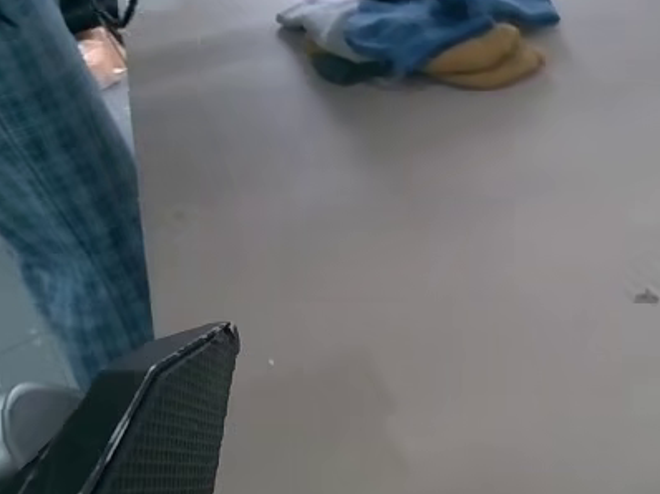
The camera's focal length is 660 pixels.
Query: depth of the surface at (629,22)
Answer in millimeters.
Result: roughly 429 millimeters
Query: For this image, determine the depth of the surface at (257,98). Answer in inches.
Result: roughly 17.0 inches
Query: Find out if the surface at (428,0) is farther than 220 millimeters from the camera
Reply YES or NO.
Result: YES
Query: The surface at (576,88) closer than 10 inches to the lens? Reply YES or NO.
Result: NO
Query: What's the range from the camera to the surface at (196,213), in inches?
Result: roughly 13.2 inches
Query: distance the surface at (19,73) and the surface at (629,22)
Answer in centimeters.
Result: roughly 49.5 centimeters
